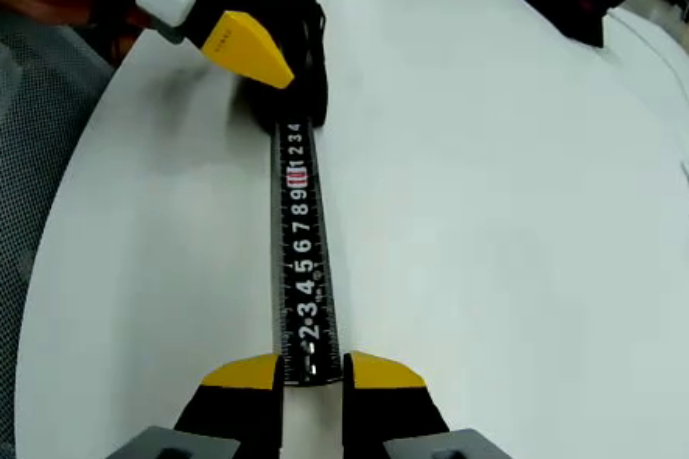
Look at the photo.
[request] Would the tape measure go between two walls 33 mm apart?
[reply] Yes.
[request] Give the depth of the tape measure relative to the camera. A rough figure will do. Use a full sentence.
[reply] The distance between the lens and the tape measure is 129 mm.
